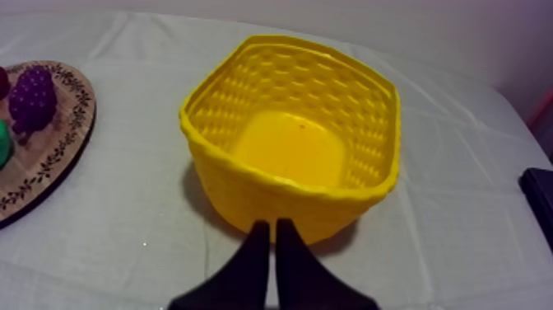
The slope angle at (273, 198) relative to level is 86°.
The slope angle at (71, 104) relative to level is 8°.
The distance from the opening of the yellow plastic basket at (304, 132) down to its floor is 10.7 centimetres.
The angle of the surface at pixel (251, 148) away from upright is 90°.
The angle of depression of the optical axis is 46°.
